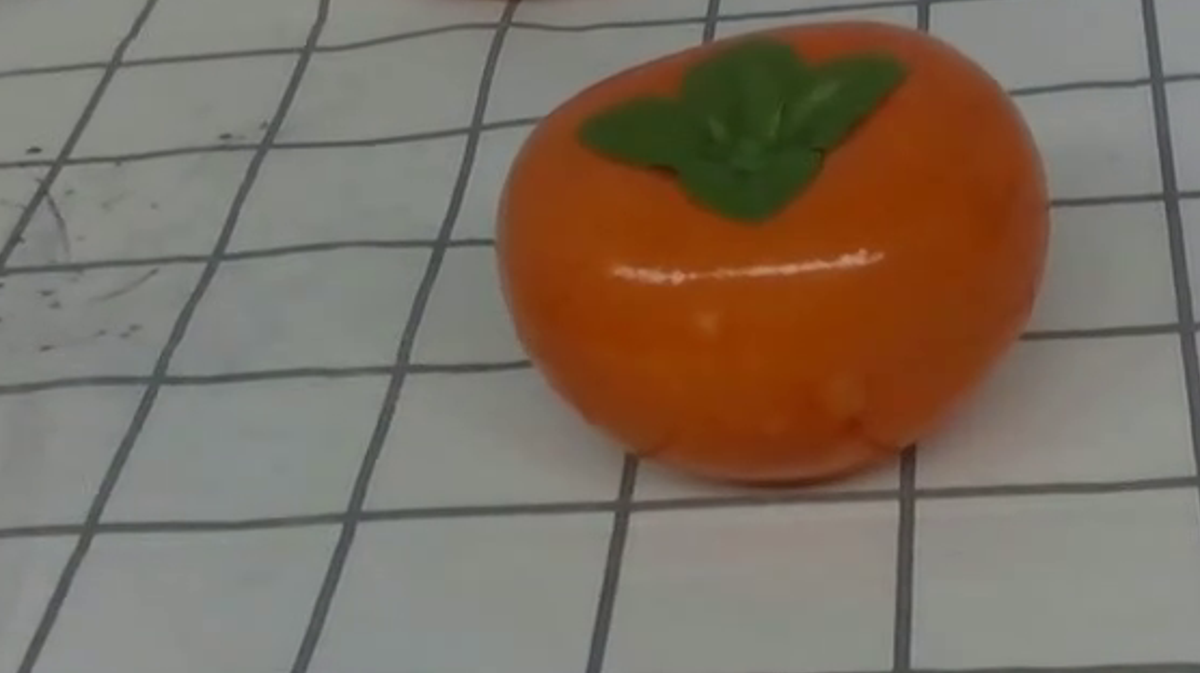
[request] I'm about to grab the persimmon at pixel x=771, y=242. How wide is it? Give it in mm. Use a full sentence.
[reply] In reality, the persimmon at pixel x=771, y=242 is 84 mm wide.
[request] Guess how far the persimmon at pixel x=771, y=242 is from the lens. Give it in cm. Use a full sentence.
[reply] The z-distance from the camera to the persimmon at pixel x=771, y=242 is 28.4 cm.
